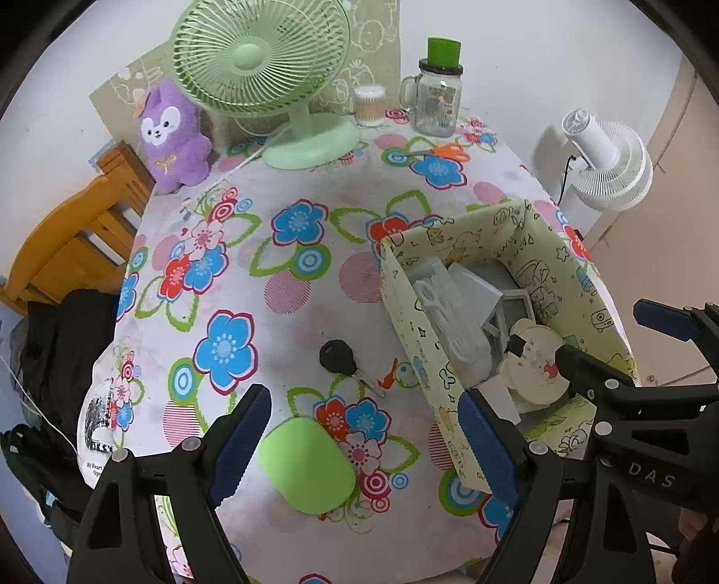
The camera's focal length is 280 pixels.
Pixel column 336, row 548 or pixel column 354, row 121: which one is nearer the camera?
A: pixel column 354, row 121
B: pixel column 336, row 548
B: pixel column 336, row 548
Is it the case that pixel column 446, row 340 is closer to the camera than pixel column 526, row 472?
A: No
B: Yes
A: No
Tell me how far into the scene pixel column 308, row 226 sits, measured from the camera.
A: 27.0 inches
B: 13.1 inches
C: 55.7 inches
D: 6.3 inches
B: 13.1 inches
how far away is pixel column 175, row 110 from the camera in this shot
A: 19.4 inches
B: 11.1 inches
B: 11.1 inches
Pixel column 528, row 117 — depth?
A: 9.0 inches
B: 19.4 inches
B: 19.4 inches
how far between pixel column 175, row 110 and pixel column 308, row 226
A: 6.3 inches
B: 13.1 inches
B: 13.1 inches
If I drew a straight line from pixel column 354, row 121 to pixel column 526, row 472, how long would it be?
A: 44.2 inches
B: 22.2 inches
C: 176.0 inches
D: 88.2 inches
B: 22.2 inches
